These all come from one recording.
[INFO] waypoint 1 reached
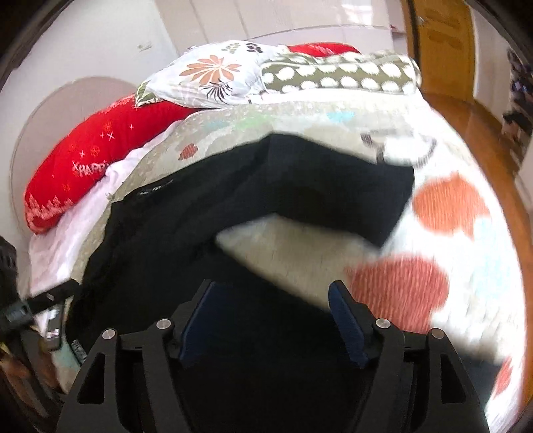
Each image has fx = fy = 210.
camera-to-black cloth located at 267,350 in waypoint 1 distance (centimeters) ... 13.6
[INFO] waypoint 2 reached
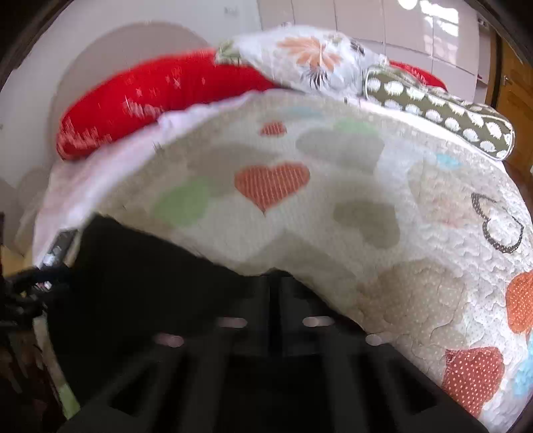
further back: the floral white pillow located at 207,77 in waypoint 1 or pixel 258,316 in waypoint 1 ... floral white pillow located at 207,77 in waypoint 1
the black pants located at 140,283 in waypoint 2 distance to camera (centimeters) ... 13.9
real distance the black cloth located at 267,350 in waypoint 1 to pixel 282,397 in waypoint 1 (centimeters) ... 4.0
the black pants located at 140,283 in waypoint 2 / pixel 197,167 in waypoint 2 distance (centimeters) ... 20.0
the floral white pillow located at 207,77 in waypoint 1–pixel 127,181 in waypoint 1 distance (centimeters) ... 36.9
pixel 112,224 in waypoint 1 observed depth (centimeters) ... 28.7
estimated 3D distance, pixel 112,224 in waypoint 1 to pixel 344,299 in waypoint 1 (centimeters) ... 37.8
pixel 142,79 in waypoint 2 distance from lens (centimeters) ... 41.0
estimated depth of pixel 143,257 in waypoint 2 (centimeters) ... 15.5
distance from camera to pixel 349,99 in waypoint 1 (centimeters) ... 36.2
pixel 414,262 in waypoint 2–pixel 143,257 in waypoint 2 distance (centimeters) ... 23.5
